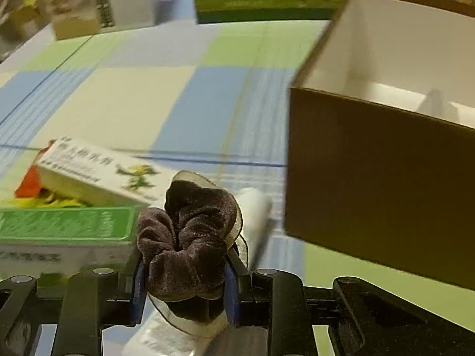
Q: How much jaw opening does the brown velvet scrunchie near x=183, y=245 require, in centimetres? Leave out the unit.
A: 3.1
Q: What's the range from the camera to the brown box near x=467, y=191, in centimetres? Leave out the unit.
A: 15.5
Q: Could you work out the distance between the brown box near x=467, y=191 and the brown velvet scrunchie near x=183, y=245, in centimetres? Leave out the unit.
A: 15.2
